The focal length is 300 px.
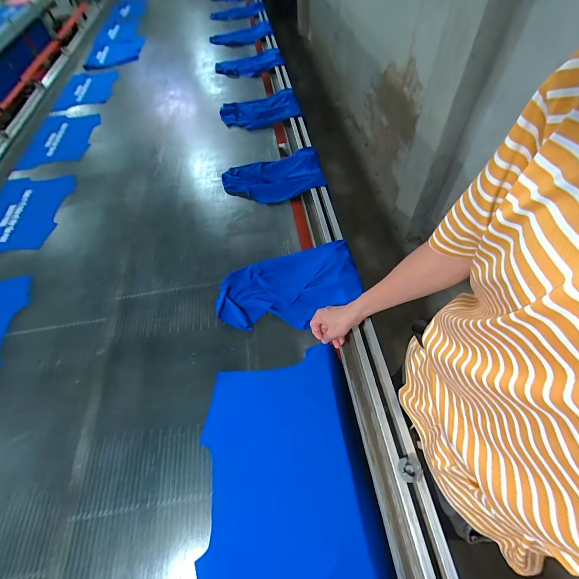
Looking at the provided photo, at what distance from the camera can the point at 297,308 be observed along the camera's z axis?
2.515ft

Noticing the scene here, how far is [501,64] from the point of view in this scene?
1.18m

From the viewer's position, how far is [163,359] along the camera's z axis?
0.73 metres

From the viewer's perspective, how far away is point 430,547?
500mm

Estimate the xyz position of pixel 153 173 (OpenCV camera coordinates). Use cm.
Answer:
(-51.3, -43.6, 112.7)

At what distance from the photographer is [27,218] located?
1073 millimetres

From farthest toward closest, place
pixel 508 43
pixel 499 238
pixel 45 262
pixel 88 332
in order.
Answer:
pixel 508 43, pixel 45 262, pixel 88 332, pixel 499 238

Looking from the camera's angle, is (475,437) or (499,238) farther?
(475,437)

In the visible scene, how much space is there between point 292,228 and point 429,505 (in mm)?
737

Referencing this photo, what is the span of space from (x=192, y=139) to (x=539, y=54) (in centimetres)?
128.4

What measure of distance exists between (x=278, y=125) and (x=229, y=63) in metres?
0.60

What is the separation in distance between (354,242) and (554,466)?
167.6 cm

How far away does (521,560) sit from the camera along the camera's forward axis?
16.76 inches

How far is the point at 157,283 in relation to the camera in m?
0.84

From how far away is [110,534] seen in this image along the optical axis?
548mm

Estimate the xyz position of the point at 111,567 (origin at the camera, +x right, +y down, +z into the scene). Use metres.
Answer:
(-0.310, 0.484, 0.522)

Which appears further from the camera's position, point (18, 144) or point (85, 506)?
point (18, 144)

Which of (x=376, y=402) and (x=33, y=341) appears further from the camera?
(x=33, y=341)

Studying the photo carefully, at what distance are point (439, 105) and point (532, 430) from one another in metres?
1.47

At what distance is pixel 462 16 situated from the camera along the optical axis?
1091 millimetres

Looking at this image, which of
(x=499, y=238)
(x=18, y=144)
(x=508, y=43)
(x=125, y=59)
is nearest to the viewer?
(x=499, y=238)

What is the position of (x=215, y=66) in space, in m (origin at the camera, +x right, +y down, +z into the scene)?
(-0.379, -1.146, 1.538)

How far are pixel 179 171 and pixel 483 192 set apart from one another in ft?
3.57
